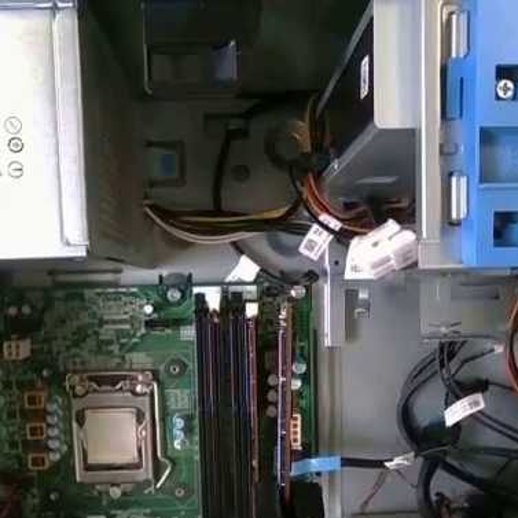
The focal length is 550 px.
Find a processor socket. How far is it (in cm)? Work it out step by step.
Pixel: (114, 406)
Endpoints: (110, 373), (121, 484)
Span in pixels = sqrt((121 - 110)**2 + (484 - 373)**2) = 112 px
True span ~ 6.6 cm
Distance from the camera = focal length * true span / span in pixels = 550 * 6.6 / 112 = 32.4 cm
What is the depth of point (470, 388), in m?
0.341
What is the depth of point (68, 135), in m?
0.169
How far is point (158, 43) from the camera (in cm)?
16.9
